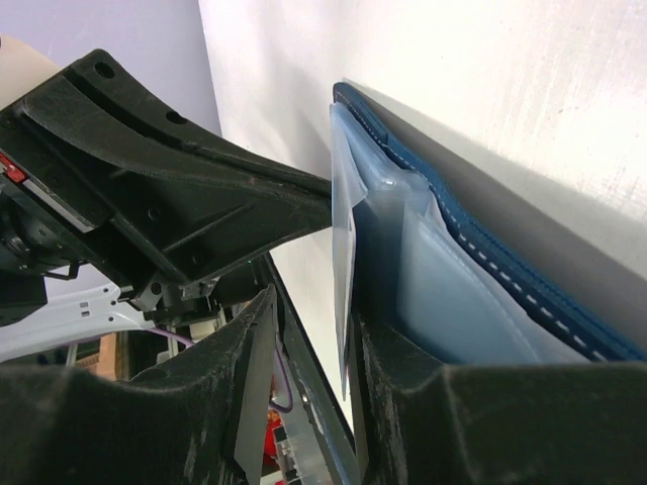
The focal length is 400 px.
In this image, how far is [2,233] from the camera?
0.648ft

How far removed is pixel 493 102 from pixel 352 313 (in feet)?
0.22

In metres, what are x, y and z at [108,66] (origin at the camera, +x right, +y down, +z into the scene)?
(-0.092, -0.075, 0.165)

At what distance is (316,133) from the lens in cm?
19.5

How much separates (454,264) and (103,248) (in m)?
0.15

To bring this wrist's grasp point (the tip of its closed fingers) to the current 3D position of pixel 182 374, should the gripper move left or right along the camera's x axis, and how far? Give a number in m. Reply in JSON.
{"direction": "left", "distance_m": 0.021}

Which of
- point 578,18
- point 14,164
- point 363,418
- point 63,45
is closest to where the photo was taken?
point 578,18

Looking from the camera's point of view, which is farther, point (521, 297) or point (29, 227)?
point (29, 227)

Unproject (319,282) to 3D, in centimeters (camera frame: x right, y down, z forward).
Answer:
(-0.4, 2.5, 26.1)

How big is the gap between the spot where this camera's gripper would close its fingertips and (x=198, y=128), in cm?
9.1

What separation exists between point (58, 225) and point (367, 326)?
0.14 meters

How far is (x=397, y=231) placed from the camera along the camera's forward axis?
10.8cm

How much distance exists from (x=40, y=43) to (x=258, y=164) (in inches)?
22.79

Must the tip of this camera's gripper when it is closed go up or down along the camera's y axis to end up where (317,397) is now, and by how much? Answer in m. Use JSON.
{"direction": "down", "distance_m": 0.126}

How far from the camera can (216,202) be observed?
6.60 inches

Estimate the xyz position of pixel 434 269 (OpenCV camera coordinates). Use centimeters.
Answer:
(2.6, 0.6, 9.7)

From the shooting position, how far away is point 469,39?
0.279 feet

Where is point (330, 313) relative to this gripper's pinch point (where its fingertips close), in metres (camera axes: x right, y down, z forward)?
(0.008, 0.025, 0.106)

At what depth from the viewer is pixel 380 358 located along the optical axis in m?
0.08

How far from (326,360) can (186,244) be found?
0.17 m

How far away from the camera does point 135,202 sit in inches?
6.56

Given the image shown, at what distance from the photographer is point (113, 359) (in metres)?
2.31

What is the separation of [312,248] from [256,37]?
0.15m

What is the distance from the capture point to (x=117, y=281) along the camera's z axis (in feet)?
0.59

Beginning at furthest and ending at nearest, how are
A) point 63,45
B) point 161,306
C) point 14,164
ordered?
point 63,45 > point 161,306 > point 14,164

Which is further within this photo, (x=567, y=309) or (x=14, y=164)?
(x=14, y=164)

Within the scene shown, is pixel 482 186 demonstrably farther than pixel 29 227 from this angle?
No
